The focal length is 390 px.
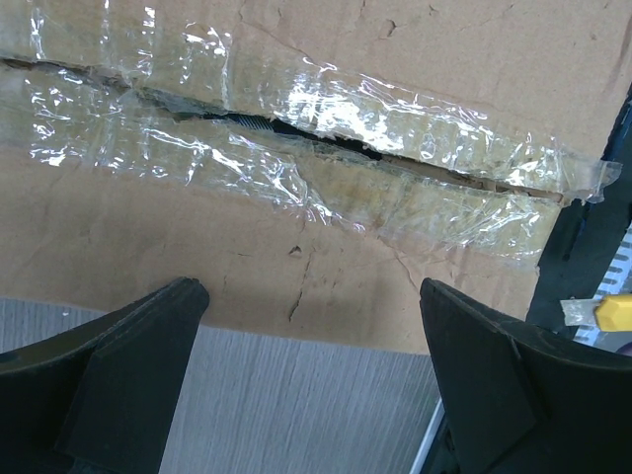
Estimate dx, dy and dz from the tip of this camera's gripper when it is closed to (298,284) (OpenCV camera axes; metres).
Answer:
(-0.003, -0.001, -0.006)

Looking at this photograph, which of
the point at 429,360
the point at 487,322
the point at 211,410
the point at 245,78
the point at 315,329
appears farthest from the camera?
the point at 429,360

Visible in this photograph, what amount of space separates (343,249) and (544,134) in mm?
87

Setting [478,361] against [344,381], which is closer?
[478,361]

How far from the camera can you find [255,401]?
0.957 feet

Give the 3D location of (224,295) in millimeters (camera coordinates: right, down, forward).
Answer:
(-34, 21, 142)

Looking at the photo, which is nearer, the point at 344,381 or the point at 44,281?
the point at 44,281

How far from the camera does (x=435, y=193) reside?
5.58 inches

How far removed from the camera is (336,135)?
130 millimetres

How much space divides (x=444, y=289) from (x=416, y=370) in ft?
0.680

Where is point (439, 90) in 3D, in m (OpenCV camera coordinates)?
(0.043, -0.052, 0.134)

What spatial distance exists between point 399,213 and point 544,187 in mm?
60

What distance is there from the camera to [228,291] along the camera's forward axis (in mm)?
142

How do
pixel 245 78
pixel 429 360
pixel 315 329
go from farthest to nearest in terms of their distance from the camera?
1. pixel 429 360
2. pixel 315 329
3. pixel 245 78

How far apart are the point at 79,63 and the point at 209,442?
0.909 ft

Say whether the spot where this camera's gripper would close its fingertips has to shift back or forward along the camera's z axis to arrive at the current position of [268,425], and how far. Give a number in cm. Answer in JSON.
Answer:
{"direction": "forward", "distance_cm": 15.2}

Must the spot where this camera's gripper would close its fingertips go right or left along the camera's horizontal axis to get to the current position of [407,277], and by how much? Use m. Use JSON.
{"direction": "right", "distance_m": 0.039}

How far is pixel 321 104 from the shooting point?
12.6 cm

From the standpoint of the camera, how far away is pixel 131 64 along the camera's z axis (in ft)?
0.377

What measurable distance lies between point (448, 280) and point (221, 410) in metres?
0.213

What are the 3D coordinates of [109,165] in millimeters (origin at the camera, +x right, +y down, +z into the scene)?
(-67, -24, 123)

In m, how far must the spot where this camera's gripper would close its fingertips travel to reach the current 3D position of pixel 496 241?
0.077

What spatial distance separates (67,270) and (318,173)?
0.301 ft

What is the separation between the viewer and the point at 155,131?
0.402 feet

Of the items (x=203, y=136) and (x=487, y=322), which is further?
(x=203, y=136)

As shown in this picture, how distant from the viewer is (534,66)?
138 millimetres

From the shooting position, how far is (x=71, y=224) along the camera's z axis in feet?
0.420
